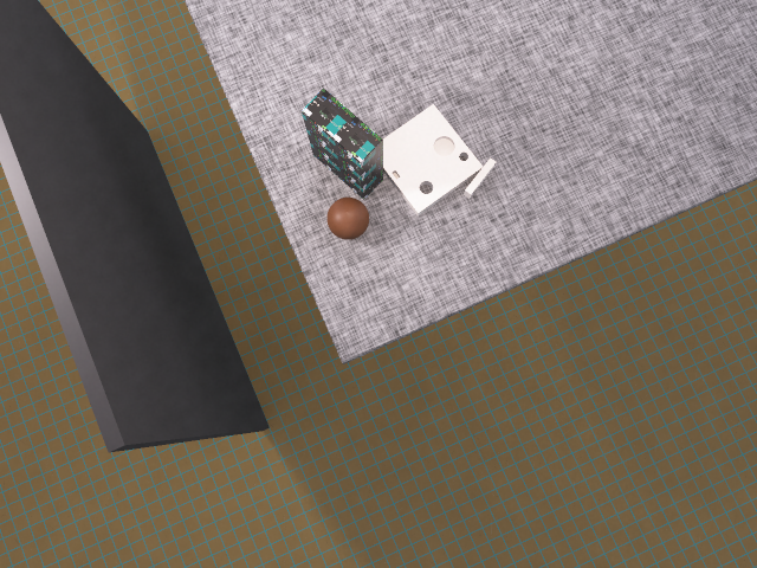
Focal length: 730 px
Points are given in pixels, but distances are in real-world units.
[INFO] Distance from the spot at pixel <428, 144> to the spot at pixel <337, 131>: 21.6 centimetres
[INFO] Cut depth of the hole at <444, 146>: 1.0 centimetres
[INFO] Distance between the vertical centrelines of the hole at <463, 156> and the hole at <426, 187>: 8.0 centimetres
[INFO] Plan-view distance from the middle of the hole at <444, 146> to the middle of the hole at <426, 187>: 7.6 centimetres
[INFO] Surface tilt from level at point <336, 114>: 0°
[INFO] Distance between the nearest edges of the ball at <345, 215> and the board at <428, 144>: 6.5 centimetres
